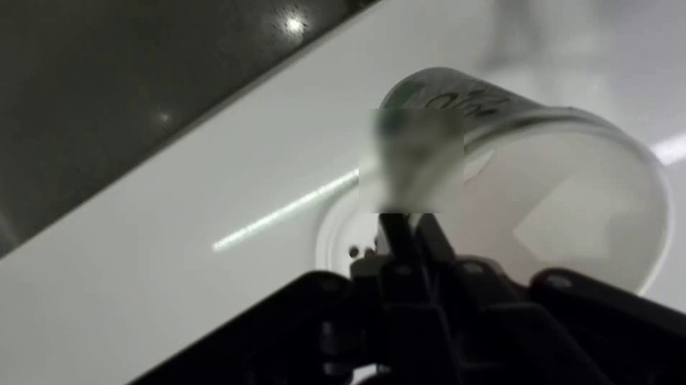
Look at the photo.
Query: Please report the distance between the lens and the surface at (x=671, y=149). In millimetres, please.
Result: around 316 mm
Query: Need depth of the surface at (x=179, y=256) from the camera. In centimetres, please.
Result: around 47.0 cm
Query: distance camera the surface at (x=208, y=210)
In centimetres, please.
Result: around 44.1 cm
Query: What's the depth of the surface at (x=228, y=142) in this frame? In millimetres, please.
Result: around 412 mm
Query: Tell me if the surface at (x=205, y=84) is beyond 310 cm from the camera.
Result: no
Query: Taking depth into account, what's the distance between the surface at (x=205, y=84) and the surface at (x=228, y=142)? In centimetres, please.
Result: around 108.7 cm
